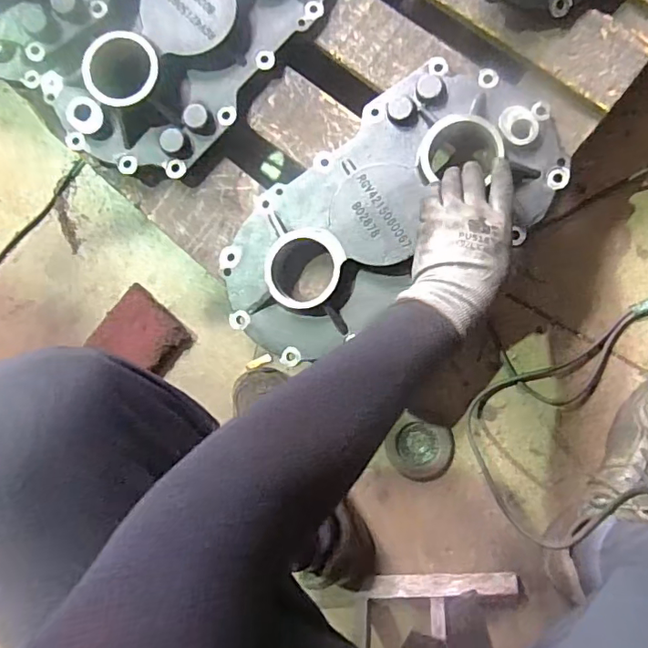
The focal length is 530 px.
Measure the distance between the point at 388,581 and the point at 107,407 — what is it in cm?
51.0

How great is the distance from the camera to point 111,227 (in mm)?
847

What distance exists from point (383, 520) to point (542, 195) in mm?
468

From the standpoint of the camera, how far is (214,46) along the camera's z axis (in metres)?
0.608

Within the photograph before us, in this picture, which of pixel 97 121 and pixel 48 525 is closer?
pixel 48 525

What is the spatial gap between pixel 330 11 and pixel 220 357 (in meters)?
0.487

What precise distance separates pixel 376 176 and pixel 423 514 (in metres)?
0.443

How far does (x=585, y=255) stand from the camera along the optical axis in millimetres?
651

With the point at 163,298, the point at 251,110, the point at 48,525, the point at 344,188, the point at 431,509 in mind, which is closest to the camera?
the point at 48,525

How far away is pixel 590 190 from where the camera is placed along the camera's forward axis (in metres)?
0.647

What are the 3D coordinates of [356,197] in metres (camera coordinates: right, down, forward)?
(0.038, -0.140, 0.564)

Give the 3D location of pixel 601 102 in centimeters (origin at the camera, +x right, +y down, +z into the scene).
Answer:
(30.1, -24.0, 51.9)

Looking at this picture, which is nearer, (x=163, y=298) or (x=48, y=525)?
(x=48, y=525)

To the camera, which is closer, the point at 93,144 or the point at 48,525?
the point at 48,525

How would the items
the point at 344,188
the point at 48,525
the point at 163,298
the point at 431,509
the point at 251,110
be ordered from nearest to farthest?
the point at 48,525, the point at 344,188, the point at 251,110, the point at 431,509, the point at 163,298

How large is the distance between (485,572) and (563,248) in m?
0.428

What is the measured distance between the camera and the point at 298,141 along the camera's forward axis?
0.619 meters

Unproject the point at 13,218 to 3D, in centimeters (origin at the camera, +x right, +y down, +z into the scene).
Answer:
(-49.0, -17.4, 89.6)

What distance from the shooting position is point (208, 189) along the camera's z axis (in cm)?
65.4

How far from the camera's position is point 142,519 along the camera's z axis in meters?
0.275

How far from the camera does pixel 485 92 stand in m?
0.548

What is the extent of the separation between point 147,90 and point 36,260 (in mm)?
408

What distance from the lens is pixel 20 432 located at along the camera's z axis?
0.311 meters
